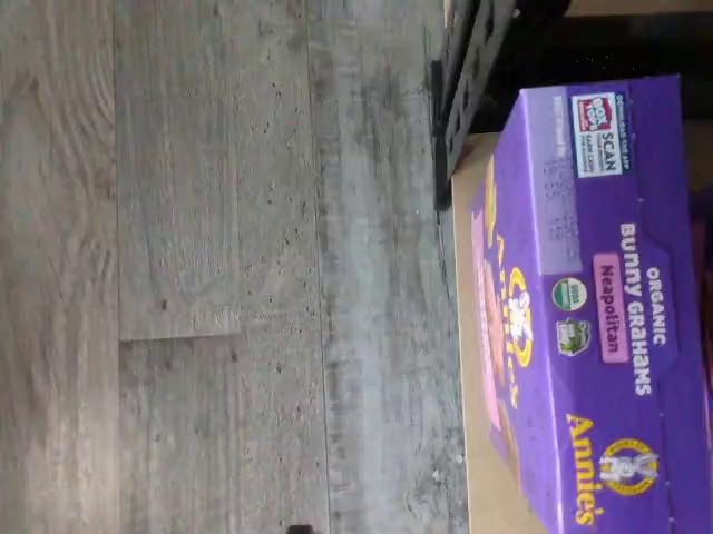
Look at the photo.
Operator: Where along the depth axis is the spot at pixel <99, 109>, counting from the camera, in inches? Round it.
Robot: Around 19in.
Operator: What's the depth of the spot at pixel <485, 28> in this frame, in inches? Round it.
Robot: Close to 10in.
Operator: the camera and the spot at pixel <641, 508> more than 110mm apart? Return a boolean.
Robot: true
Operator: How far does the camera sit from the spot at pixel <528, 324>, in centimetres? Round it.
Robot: I'd say 22cm.
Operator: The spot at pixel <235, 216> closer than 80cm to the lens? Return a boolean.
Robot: true
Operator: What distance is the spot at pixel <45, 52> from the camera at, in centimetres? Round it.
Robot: 50cm, roughly.
